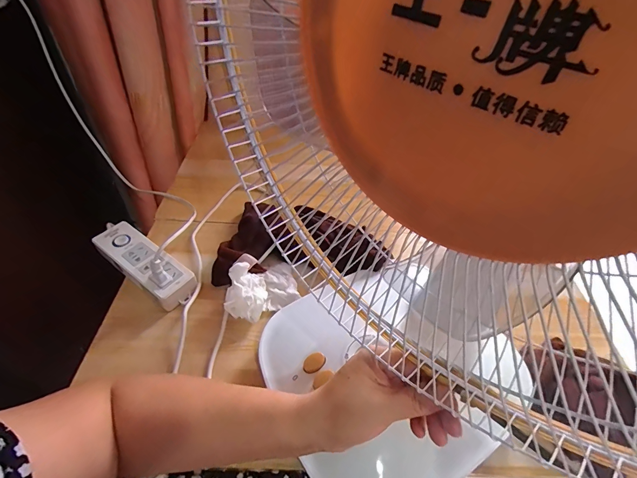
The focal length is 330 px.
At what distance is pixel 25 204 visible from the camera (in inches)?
24.22

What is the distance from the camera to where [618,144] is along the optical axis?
0.242ft

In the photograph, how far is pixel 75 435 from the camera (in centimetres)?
25.4

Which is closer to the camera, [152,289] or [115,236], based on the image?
[152,289]

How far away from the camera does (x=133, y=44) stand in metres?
0.528

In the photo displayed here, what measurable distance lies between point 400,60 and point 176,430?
319mm

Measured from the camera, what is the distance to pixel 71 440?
24.9cm

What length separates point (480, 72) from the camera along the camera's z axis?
8.4cm

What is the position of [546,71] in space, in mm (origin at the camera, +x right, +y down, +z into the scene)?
(52, -38, 76)

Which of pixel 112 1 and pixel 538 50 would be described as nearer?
pixel 538 50

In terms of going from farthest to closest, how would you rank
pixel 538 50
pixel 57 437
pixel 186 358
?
pixel 186 358
pixel 57 437
pixel 538 50

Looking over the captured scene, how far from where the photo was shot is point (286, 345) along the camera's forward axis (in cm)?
37.8

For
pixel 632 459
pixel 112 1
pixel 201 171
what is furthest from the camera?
pixel 201 171

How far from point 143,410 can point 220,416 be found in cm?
6.8

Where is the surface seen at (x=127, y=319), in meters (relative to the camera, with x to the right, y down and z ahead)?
(-0.253, 0.107, 0.437)

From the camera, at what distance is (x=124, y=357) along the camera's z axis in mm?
409

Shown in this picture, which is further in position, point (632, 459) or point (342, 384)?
point (342, 384)

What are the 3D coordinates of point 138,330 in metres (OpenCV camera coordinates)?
(-0.235, 0.119, 0.431)

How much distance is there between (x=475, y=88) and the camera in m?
0.087

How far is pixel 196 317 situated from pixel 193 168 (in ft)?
1.086

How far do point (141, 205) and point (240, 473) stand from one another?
0.515 meters

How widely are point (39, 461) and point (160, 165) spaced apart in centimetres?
60.0
